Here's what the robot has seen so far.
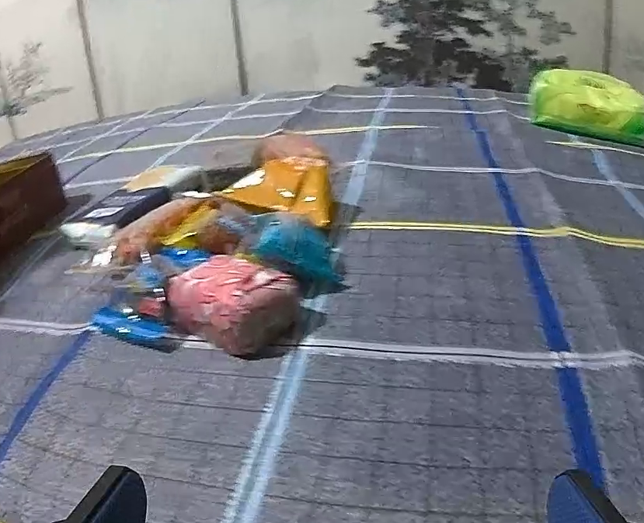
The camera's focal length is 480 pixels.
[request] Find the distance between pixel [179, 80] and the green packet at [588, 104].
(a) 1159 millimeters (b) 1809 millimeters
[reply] (a) 1159 millimeters
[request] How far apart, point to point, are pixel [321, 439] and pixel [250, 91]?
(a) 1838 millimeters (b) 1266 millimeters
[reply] (b) 1266 millimeters
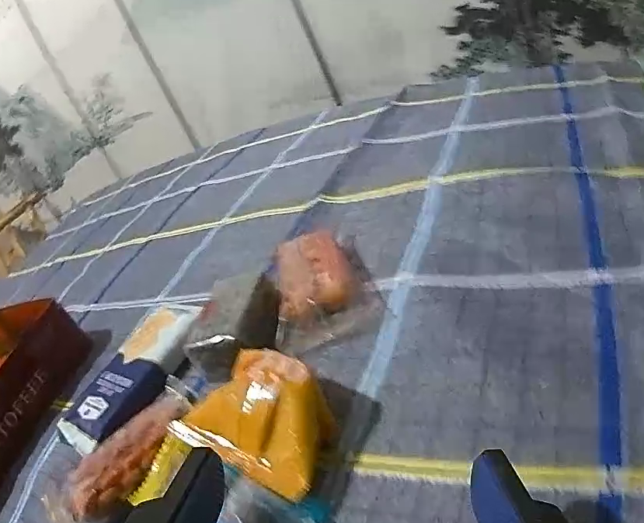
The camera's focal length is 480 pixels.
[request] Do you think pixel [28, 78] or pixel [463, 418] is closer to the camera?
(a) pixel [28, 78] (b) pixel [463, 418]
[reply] (b) pixel [463, 418]
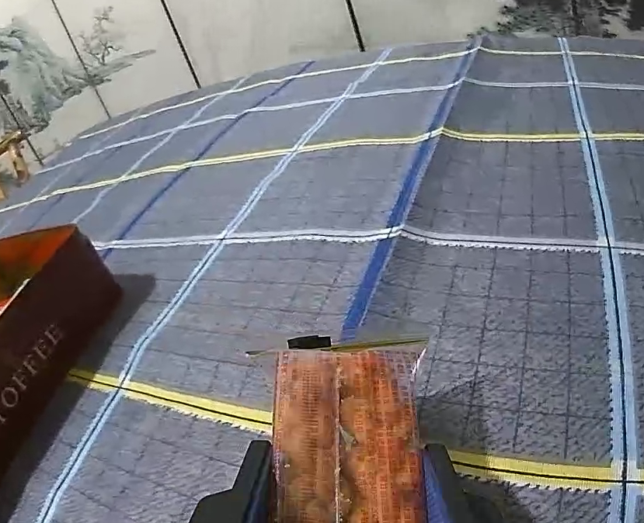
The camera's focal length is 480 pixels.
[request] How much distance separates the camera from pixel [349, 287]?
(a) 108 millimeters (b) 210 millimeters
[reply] (b) 210 millimeters
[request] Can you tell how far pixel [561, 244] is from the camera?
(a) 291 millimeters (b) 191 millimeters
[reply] (b) 191 millimeters
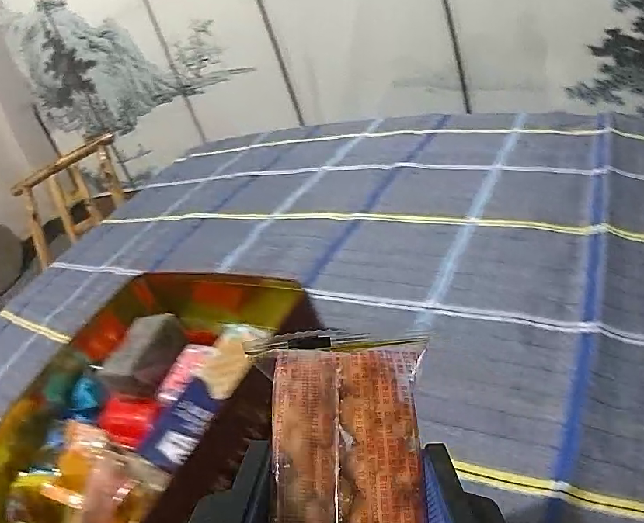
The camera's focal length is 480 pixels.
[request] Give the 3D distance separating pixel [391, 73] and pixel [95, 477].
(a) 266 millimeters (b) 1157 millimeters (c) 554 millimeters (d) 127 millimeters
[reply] (b) 1157 millimeters
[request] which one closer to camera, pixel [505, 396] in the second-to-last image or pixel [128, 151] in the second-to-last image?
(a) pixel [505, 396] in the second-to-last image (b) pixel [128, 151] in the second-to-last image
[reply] (a) pixel [505, 396] in the second-to-last image
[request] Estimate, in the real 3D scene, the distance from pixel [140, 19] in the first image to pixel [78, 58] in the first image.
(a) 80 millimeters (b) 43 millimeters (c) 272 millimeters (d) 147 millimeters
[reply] (c) 272 millimeters
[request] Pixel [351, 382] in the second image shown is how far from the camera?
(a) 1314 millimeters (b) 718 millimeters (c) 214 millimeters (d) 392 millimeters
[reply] (c) 214 millimeters
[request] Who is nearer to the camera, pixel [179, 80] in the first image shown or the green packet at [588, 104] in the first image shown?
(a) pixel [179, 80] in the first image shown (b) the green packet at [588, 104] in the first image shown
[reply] (b) the green packet at [588, 104] in the first image shown
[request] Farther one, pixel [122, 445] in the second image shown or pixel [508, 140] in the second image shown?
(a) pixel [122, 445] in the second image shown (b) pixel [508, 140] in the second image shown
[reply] (b) pixel [508, 140] in the second image shown
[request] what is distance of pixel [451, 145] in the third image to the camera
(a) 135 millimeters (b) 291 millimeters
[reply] (b) 291 millimeters
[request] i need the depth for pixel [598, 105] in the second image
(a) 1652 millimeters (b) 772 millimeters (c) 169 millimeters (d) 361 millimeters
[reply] (d) 361 millimeters
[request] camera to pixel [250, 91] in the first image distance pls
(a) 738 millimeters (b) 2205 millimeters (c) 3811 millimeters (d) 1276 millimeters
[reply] (d) 1276 millimeters
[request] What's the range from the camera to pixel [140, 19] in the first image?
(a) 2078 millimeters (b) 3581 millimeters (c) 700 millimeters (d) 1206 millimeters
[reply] (d) 1206 millimeters
